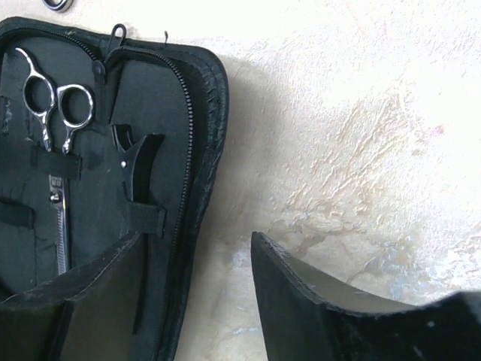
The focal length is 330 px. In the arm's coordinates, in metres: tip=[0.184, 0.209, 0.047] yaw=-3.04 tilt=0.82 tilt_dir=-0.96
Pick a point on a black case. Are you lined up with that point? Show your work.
Black case: at (156, 82)
Going straight down, the gripper lands at: (228, 225)
Gap right in the picture ≈ -0.036 m
Gap up in the picture ≈ 0.078 m
Picture right, in the arm's axes = (cos(yaw), sin(yaw)) = (cos(-3.04), sin(-3.04)) = (-0.995, -0.101)
Picture up, in the arm's axes = (-sin(yaw), cos(yaw)) = (0.101, -0.995)
Move = gap right × picture right + gap up × picture up = -0.036 × (-0.995, -0.101) + 0.078 × (0.101, -0.995) = (0.044, -0.074) m
Goal = tip + move = (0.184, 0.209) + (0.044, -0.074) = (0.228, 0.135) m
Distance to move = √(0.044² + (-0.074)²) = 0.086 m
Lined up (within 0.02 m)? 0.086 ≥ 0.02, so no
